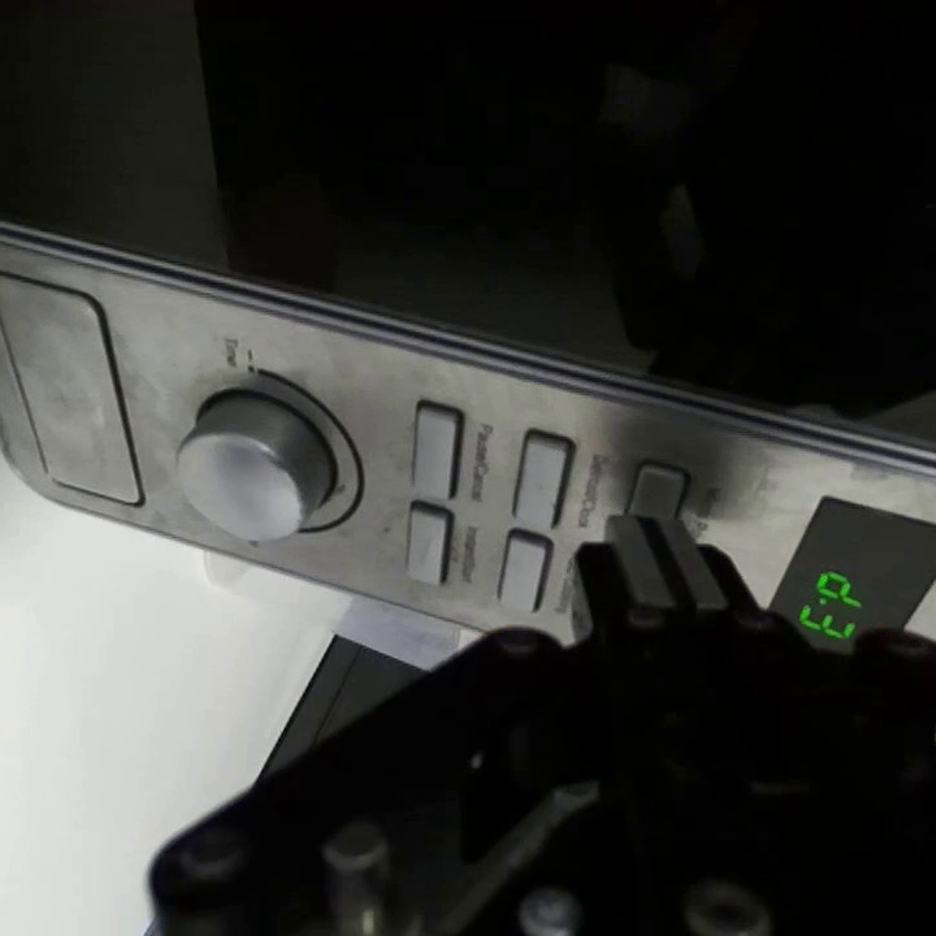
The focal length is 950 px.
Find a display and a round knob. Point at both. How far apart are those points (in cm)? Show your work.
Display: pixel (871, 554), depth ≈ 17.2 cm
Round knob: pixel (254, 459), depth ≈ 18.8 cm
Difference across the image ≈ 11.7 cm
Depth difference = 18.8 − 17.2 = 1.6 cm
Straight-line distance = √(difference across the image² + depth difference²) = √(11.7² + 1.6²) = 11.8 cm
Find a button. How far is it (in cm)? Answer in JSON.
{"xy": [547, 450], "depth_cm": 17.8}
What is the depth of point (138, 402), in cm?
20.2
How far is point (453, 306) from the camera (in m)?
0.163
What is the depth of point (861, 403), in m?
0.152
